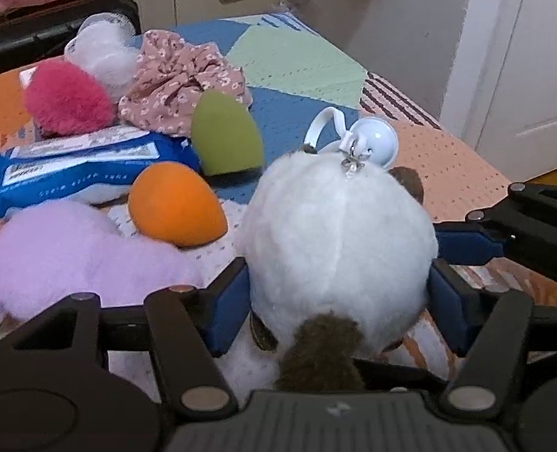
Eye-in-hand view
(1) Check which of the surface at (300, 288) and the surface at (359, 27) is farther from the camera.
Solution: surface at (359, 27)
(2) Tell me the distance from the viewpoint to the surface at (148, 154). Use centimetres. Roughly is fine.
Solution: 24
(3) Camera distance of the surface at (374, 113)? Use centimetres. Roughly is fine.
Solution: 32
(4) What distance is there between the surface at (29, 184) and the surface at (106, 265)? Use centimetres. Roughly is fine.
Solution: 7
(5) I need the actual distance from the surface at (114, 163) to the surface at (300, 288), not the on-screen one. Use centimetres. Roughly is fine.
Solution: 16
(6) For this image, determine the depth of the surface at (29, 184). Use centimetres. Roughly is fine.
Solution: 21
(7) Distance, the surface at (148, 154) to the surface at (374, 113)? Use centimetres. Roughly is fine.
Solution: 17
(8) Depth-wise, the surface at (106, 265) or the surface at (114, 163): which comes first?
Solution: surface at (106, 265)
